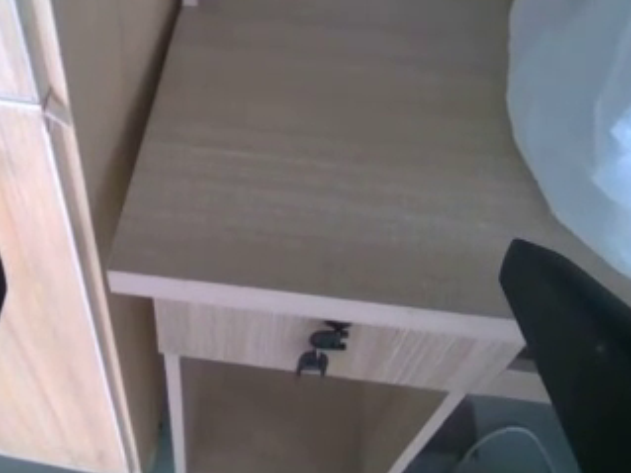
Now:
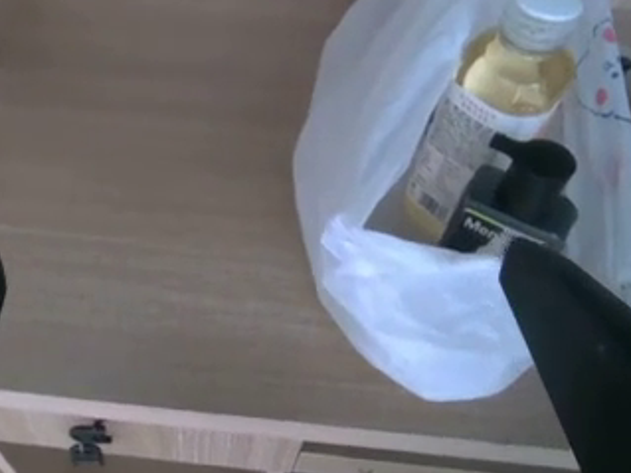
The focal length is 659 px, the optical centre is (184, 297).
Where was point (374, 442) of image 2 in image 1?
hidden
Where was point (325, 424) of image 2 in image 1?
hidden
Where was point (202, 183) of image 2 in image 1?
[413, 121]
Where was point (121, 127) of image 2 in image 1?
[328, 71]
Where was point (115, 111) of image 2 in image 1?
[319, 57]
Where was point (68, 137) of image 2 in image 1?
[280, 78]
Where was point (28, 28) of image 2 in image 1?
out of view
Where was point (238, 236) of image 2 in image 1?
[456, 167]
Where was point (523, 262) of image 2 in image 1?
on the gripper
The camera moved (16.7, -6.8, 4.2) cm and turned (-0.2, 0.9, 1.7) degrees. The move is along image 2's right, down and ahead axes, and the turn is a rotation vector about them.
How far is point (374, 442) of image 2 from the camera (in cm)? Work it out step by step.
Match in image 1: hidden, so can't triangulate
Depth ≈ 41.6 cm
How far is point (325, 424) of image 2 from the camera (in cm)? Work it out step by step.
Match in image 1: hidden, so can't triangulate
Depth ≈ 40.7 cm
